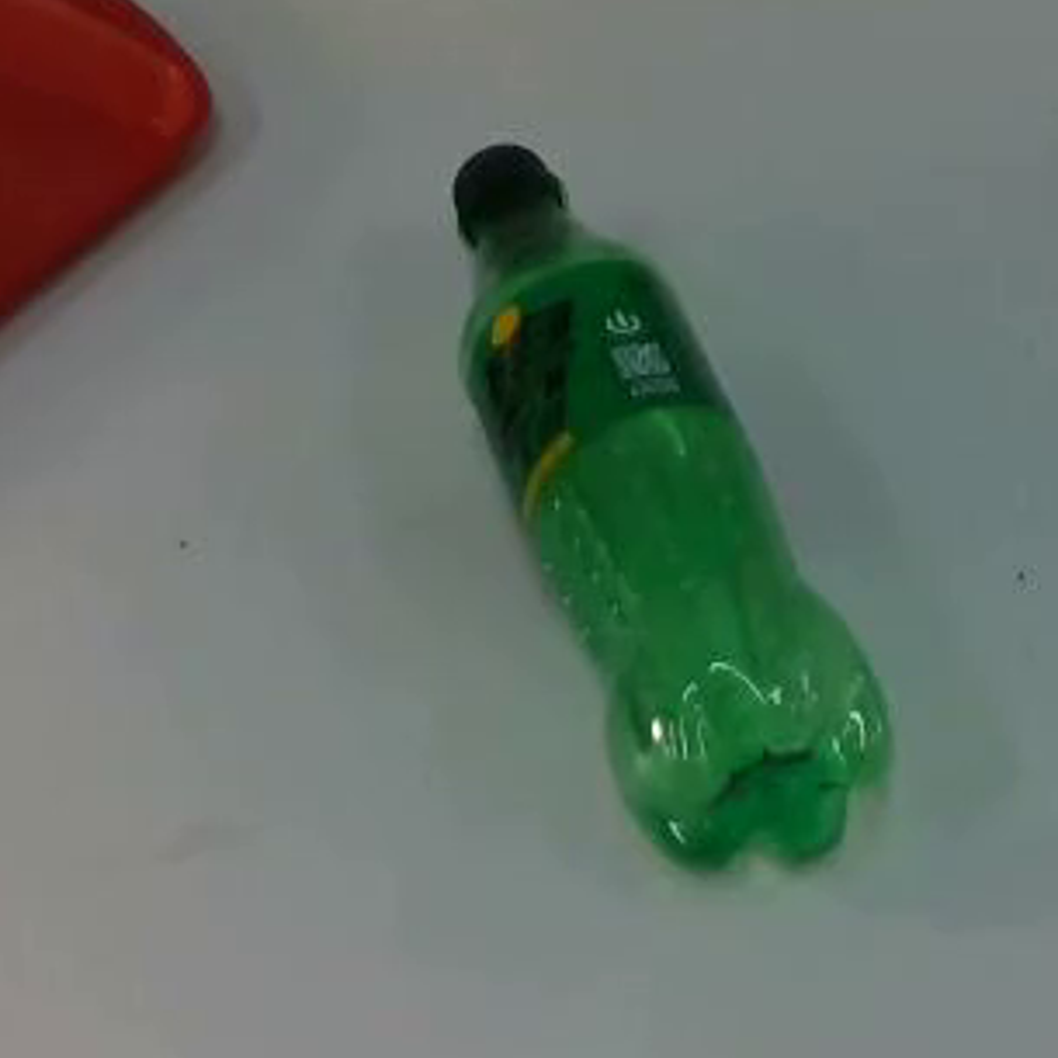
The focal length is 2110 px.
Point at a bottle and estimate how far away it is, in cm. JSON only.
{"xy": [744, 692], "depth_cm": 44.9}
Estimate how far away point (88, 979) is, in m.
0.465
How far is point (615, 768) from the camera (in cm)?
46.9
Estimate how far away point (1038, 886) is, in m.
0.464
